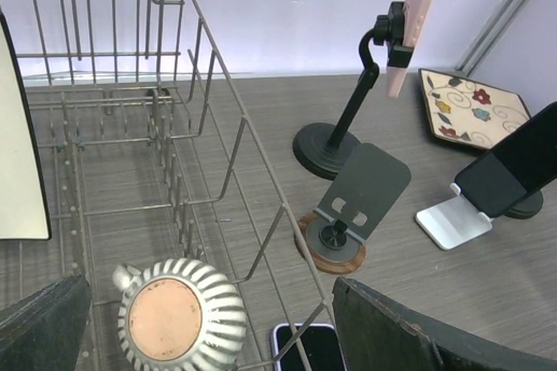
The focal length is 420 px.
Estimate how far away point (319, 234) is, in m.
0.527
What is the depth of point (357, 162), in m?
0.453
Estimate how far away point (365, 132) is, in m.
0.686
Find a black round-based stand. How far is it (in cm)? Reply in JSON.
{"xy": [320, 157], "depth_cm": 60.5}
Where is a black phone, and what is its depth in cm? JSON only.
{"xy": [526, 160], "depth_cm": 51.3}
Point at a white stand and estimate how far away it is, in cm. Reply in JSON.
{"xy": [454, 222], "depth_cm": 59.5}
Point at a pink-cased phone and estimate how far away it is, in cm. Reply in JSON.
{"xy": [414, 25], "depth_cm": 42.7}
